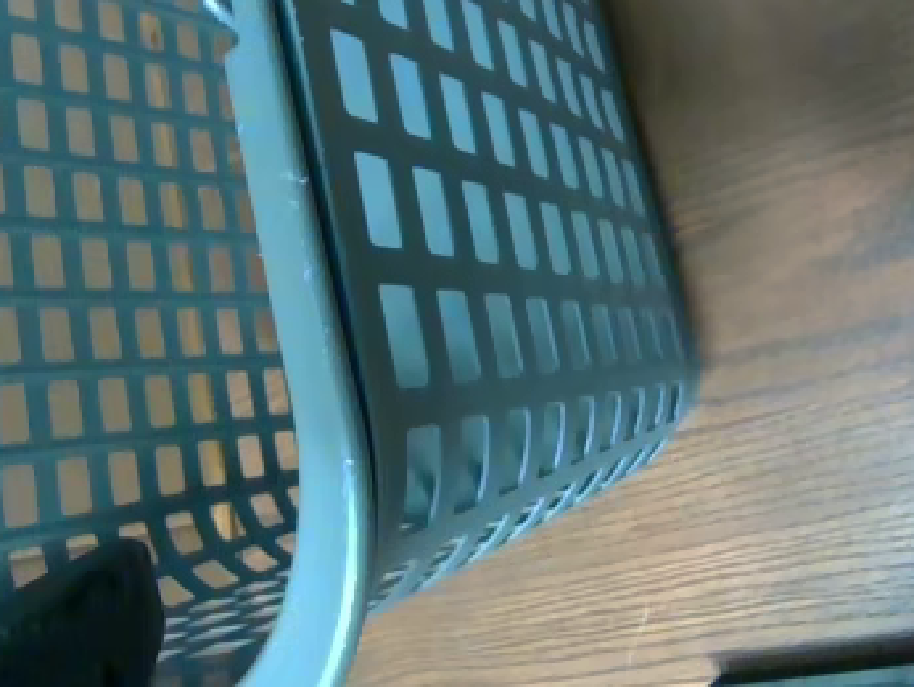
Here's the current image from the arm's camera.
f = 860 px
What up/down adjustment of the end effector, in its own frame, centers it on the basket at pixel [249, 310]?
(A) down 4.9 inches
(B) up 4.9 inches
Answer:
(A) down 4.9 inches
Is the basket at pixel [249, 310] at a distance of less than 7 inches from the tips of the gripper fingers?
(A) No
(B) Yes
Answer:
(A) No
